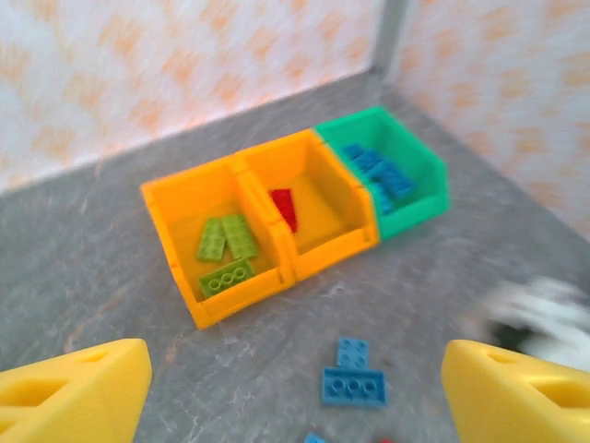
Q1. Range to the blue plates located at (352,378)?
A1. Around 36.8 centimetres.

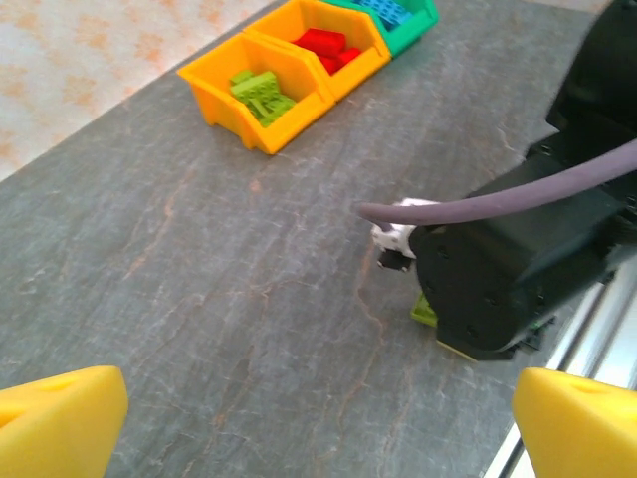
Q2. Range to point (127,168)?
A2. Around 55.0 centimetres.

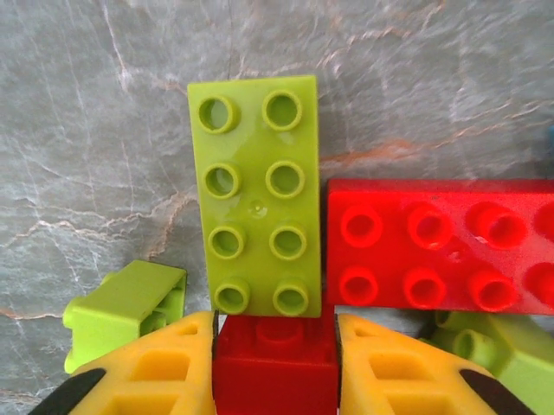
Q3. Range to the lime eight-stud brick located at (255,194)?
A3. Around 8.6 centimetres.

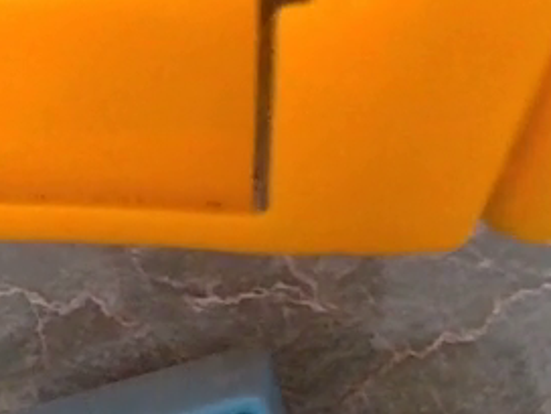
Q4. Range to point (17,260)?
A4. Around 9.1 centimetres.

